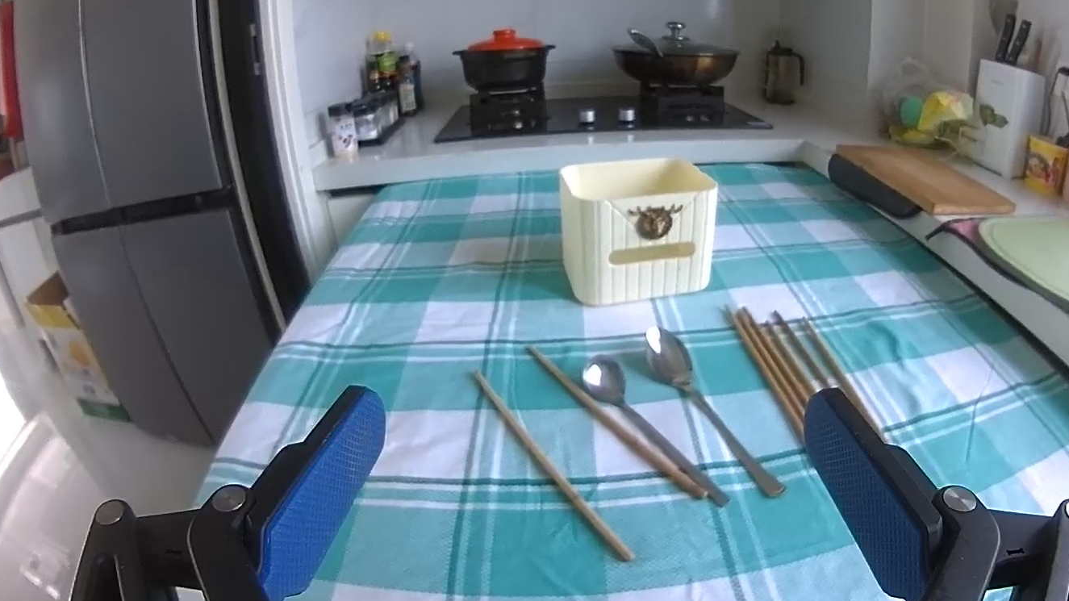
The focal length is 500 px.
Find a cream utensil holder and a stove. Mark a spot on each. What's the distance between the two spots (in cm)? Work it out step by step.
Cream utensil holder: pixel (635, 219), depth ≈ 50.4 cm
Stove: pixel (505, 114), depth ≈ 111.7 cm
Offset across the image ≈ 37.5 cm
Depth offset = 111.7 - 50.4 = 61.3 cm
Straight-line distance = √(offset across the image² + depth offset²) = √(37.5² + 61.3²) = 71.9 cm
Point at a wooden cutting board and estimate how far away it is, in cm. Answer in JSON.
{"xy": [912, 172], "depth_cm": 73.1}
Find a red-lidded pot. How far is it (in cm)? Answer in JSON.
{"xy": [505, 63], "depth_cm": 106.8}
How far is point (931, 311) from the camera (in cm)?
49.6
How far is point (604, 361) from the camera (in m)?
0.425
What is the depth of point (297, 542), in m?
0.065
